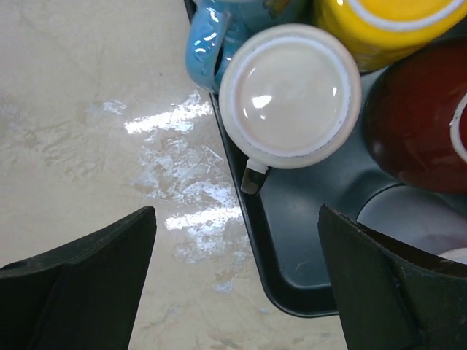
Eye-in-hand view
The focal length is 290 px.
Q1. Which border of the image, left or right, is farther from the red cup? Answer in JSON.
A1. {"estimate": "left"}

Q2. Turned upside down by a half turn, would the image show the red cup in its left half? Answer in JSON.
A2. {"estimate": "yes"}

